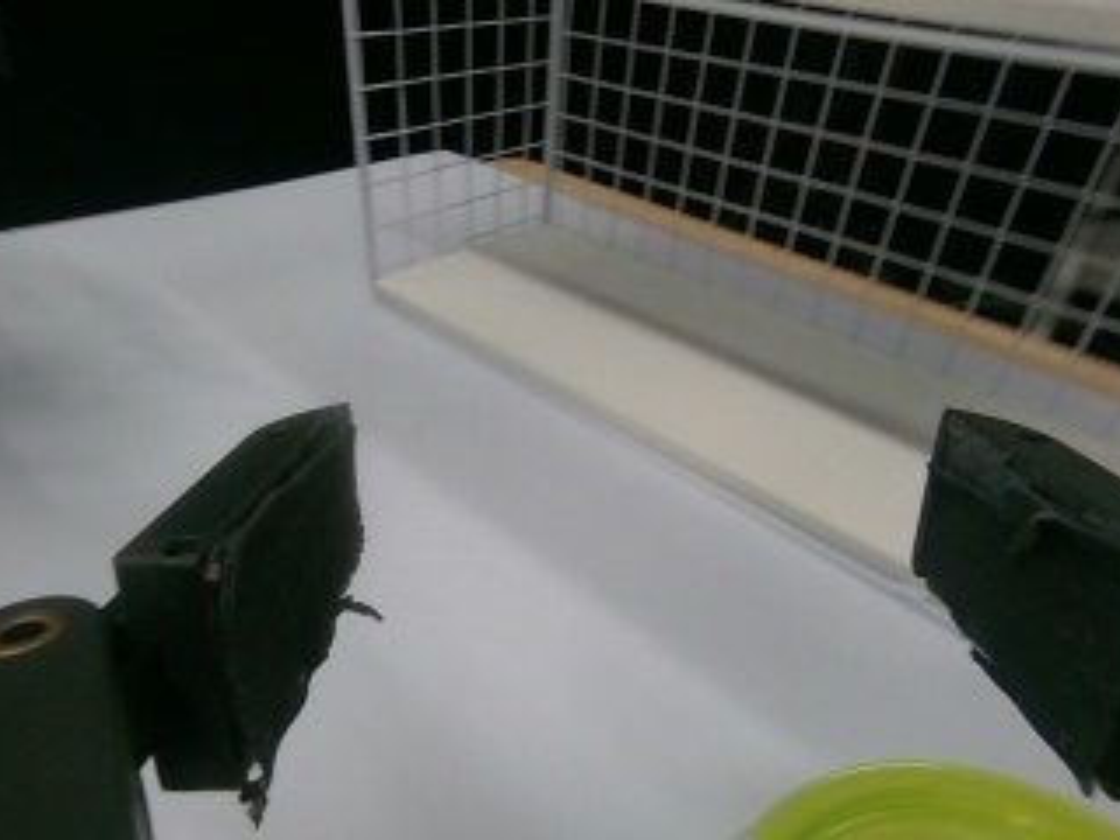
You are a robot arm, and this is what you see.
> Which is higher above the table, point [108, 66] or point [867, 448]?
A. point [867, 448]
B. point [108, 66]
B
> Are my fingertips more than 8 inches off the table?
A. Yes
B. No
B
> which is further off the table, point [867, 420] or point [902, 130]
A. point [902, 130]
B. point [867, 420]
A
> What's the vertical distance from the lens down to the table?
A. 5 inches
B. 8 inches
B
